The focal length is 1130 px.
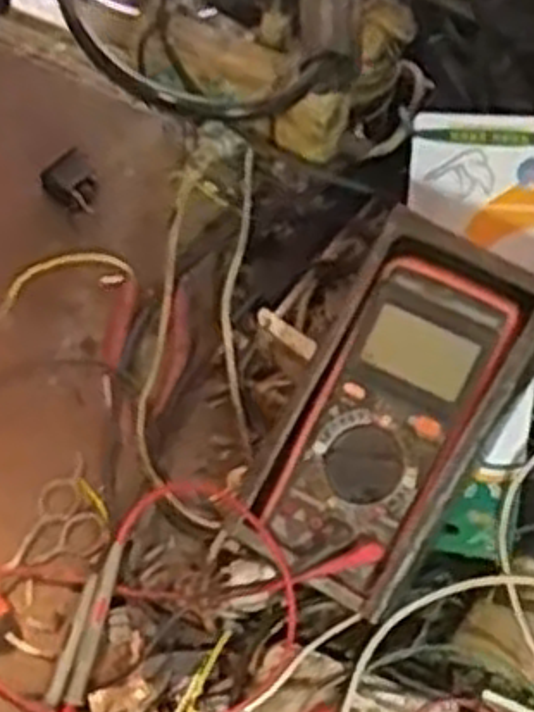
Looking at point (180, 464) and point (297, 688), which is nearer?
point (297, 688)

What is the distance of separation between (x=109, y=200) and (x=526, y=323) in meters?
0.334

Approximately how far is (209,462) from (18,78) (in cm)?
33.5

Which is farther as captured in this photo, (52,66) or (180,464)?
(52,66)

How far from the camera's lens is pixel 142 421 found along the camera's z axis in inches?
27.61

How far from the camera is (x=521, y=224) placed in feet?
2.175

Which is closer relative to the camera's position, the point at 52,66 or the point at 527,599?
the point at 527,599

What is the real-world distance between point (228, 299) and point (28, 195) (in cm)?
17.2

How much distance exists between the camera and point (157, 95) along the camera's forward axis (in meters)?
0.575

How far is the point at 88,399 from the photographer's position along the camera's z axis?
0.732 meters

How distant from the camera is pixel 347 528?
63.1 cm

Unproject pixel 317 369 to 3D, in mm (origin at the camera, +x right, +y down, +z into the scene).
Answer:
(29, 8, 641)

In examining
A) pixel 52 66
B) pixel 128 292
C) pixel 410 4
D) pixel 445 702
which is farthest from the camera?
pixel 52 66

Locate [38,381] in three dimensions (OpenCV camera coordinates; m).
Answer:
(-0.147, 0.018, 0.737)

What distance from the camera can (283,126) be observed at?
0.677 meters

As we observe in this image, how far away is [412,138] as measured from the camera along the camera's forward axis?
679 millimetres

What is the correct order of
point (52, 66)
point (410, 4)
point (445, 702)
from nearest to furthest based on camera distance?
point (445, 702) < point (410, 4) < point (52, 66)

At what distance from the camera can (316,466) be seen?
2.113ft

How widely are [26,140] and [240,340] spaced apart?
0.738 ft

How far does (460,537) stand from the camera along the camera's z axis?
0.644 m

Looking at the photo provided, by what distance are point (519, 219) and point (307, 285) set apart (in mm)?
143

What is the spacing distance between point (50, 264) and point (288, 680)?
330 mm

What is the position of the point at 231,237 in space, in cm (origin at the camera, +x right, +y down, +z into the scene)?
(-2.4, -8.0, 78.8)
